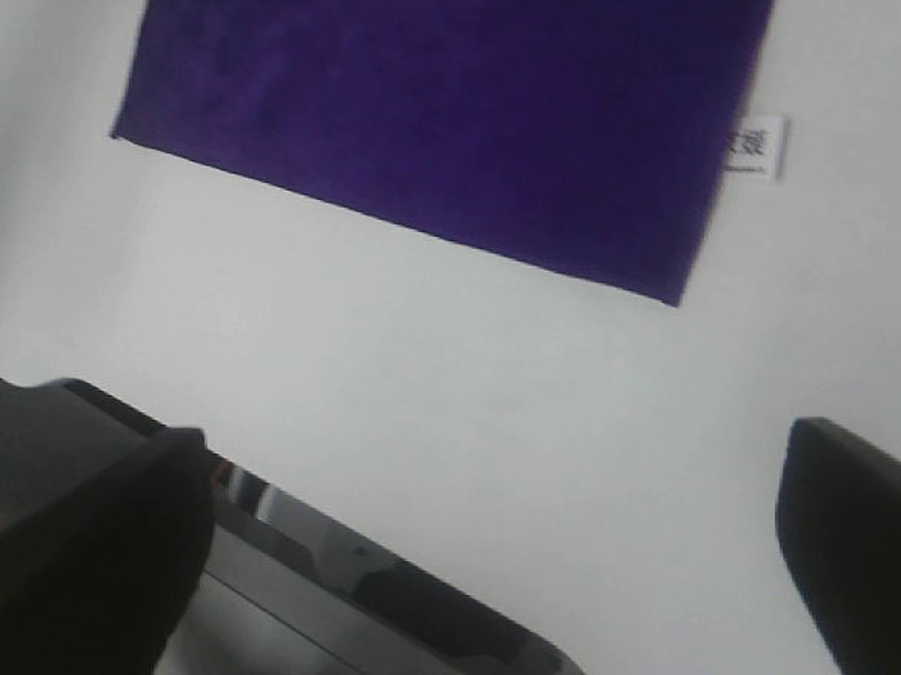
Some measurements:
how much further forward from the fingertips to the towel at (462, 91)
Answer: 24.3 centimetres along the approach axis.
